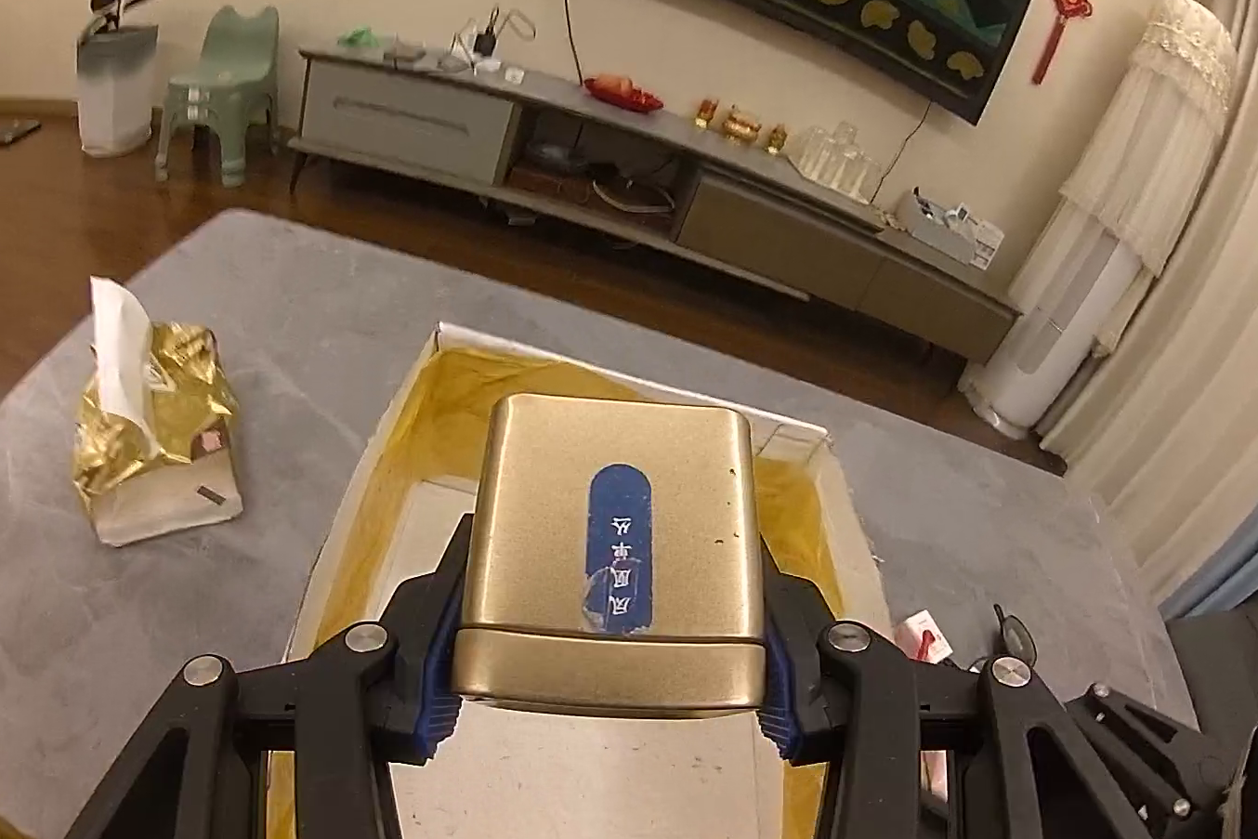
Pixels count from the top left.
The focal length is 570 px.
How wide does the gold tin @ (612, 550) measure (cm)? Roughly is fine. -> About 5 cm
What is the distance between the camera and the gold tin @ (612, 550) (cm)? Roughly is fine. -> About 9 cm
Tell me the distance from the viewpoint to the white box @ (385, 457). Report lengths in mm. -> About 230 mm
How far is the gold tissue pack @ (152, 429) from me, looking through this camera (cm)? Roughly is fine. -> About 23 cm
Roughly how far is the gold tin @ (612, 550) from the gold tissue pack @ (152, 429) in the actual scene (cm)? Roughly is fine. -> About 27 cm
